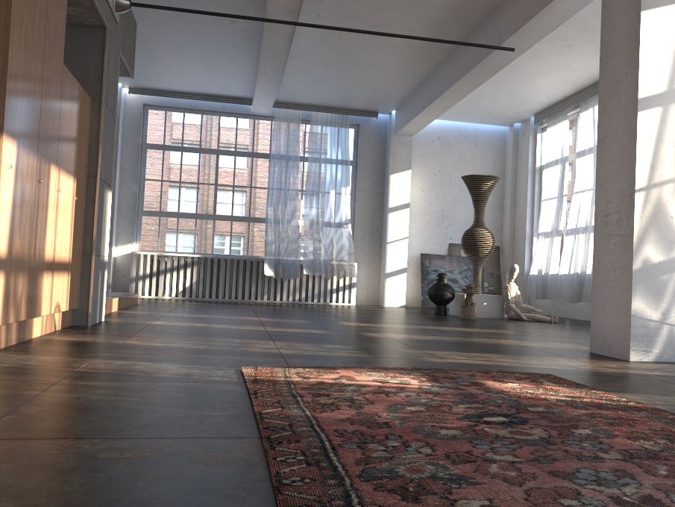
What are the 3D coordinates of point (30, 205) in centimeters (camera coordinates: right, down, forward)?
(-201, -31, 445)

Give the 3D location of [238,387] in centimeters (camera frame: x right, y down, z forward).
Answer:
(-46, 62, 308)

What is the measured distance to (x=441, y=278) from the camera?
10678 mm

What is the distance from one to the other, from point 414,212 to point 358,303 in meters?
2.25

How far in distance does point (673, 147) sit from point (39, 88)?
4.62m

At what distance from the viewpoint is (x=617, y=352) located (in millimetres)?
5056

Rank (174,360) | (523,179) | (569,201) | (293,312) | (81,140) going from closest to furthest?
(174,360), (81,140), (293,312), (569,201), (523,179)

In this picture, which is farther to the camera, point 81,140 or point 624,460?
point 81,140

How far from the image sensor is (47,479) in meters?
1.66

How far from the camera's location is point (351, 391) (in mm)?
2966

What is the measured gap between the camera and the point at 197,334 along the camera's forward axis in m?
5.62

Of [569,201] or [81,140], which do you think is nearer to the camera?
[81,140]

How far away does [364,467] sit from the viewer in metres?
1.82

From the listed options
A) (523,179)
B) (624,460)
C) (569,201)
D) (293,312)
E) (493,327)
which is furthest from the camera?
(523,179)

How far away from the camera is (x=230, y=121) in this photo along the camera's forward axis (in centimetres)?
1330

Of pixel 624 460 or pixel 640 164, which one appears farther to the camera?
pixel 640 164

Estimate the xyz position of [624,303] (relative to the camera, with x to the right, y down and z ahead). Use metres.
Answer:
(2.22, 0.39, 5.00)

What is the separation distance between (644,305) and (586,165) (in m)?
6.77

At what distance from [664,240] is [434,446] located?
3.73 m

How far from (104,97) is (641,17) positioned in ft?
15.2

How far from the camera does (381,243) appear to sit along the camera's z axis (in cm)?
1375

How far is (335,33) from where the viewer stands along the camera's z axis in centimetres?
935

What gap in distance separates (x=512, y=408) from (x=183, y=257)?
35.0 feet
